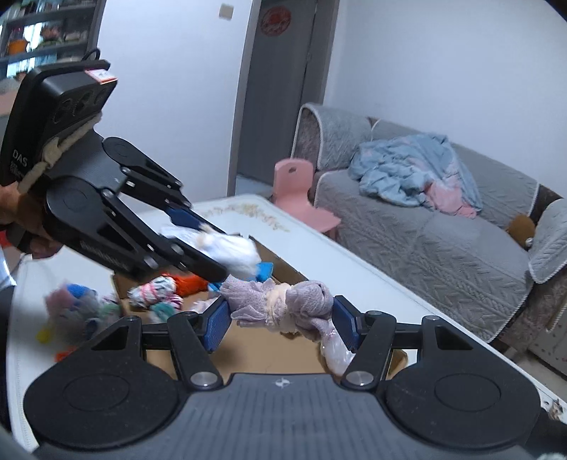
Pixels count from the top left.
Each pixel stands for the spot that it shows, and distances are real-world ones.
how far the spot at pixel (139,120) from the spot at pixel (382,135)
4.8 ft
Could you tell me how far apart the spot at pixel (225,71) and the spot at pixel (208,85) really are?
0.5 ft
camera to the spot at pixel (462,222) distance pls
3.4 ft
